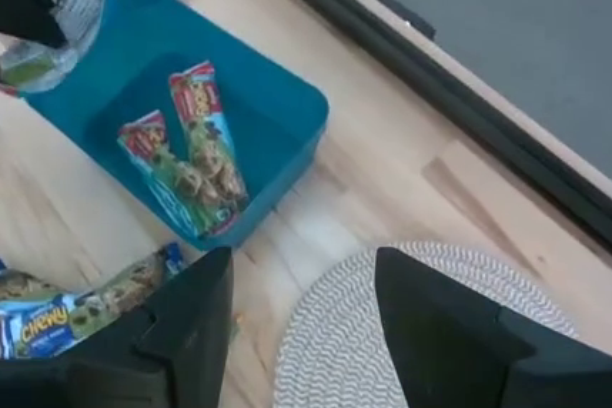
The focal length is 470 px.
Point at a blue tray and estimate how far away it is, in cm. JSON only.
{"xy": [156, 37], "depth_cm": 38.2}
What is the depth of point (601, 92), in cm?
119.5
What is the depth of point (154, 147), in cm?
33.7
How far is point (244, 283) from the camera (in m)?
0.32
